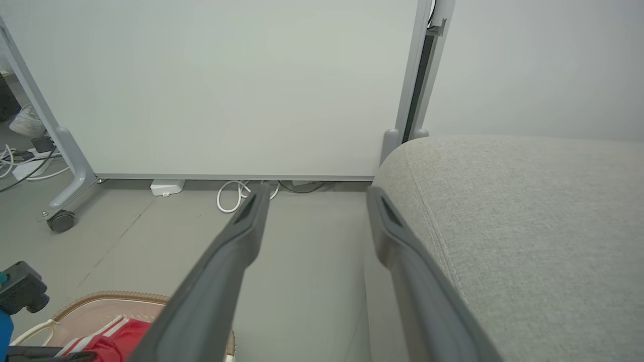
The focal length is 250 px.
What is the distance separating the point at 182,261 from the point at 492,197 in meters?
0.655

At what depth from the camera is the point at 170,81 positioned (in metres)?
0.601

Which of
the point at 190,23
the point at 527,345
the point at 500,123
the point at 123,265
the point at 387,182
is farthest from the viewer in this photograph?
the point at 500,123

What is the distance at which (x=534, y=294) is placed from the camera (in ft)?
0.556

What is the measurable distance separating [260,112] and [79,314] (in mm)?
529

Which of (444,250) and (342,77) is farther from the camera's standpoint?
(342,77)

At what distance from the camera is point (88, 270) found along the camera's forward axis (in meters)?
0.572

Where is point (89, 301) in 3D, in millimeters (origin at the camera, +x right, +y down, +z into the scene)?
(-358, 191, 362)

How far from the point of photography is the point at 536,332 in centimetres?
15.2

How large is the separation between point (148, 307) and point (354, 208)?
551 mm

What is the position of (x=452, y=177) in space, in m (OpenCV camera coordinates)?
(0.160, -0.002, 0.296)

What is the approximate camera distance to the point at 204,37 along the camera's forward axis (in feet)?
1.787

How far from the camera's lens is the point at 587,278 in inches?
6.66

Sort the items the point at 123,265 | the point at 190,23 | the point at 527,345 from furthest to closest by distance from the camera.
the point at 123,265 → the point at 190,23 → the point at 527,345

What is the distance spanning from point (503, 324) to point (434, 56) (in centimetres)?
57.0

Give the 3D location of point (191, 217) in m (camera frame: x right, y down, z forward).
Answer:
(-0.381, 0.114, 0.724)

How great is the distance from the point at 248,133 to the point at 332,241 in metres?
0.376

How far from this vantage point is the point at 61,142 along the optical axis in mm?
690

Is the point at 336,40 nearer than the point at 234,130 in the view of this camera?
Yes

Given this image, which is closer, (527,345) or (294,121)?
(527,345)

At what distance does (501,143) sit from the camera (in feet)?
1.175

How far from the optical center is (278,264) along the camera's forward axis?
0.598 metres

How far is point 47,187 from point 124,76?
2.054ft
